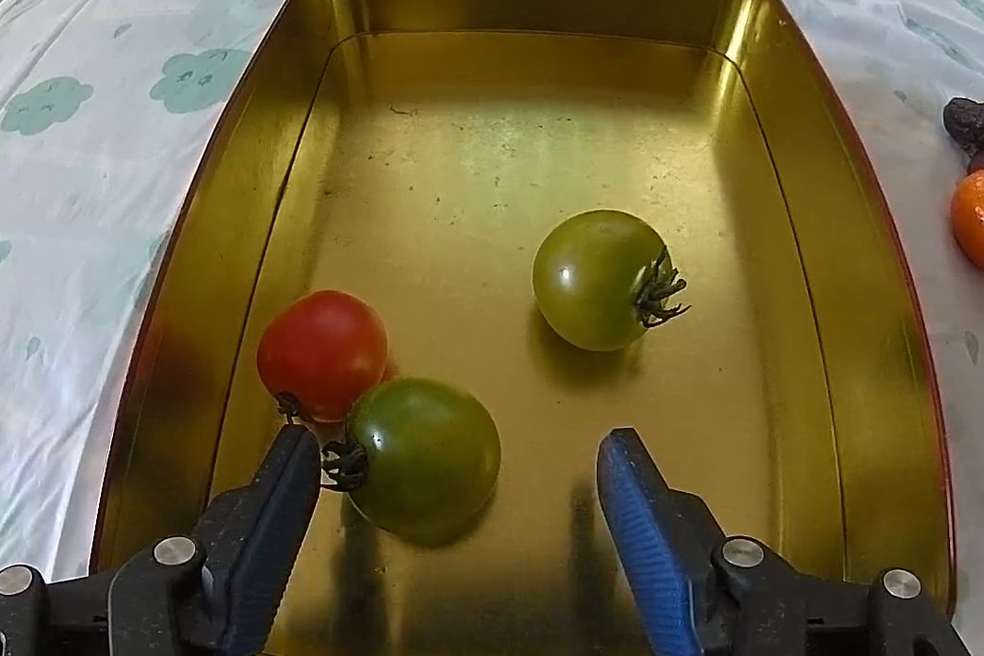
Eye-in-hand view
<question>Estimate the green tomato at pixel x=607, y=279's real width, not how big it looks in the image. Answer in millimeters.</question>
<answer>The green tomato at pixel x=607, y=279: about 35mm.</answer>
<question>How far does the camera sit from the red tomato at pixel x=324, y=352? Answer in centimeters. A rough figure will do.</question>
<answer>The depth is 13cm.</answer>
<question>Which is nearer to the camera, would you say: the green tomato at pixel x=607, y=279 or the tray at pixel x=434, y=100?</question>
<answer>I'd say the green tomato.</answer>
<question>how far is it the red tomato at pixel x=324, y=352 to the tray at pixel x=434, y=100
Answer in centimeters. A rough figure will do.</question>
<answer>approx 12cm</answer>
